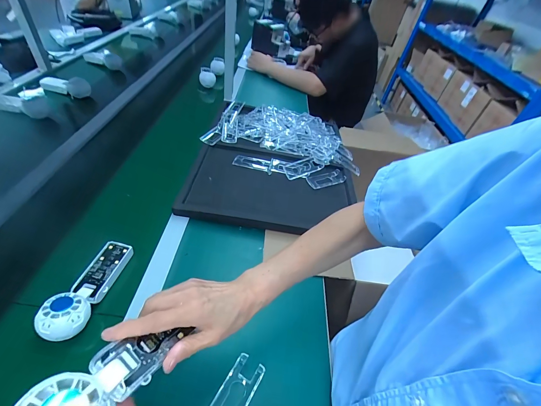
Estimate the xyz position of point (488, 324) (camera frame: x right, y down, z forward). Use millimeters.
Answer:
(143, 79, 173)

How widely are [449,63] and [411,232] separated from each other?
2.64 m

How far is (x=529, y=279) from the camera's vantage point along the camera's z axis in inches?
6.29

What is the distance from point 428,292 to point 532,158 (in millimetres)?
121

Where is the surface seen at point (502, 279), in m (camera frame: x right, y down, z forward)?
(0.153, 0.050, 0.174)

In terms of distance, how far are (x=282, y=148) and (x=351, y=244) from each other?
514 mm

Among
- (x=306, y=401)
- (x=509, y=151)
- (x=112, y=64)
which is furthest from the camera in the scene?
(x=112, y=64)

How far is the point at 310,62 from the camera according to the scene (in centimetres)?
122.9

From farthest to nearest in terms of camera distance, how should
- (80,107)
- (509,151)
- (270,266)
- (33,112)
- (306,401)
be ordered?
1. (80,107)
2. (33,112)
3. (306,401)
4. (270,266)
5. (509,151)

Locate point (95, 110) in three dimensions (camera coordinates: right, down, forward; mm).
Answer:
(-668, -353, 1009)

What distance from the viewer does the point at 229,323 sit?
28.4cm

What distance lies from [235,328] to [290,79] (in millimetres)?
1235

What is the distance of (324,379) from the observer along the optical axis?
399 mm

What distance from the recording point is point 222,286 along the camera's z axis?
0.31 m

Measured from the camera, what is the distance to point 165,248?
23.75 inches

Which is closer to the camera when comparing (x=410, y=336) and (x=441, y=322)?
(x=441, y=322)

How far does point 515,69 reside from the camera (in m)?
1.54

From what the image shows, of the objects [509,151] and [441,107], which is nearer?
[509,151]

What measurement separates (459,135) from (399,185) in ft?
7.04

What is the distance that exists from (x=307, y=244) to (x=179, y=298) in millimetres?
165

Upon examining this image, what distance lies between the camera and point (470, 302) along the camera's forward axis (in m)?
0.19

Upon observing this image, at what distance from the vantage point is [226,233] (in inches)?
23.15

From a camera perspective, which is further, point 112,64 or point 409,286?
point 112,64
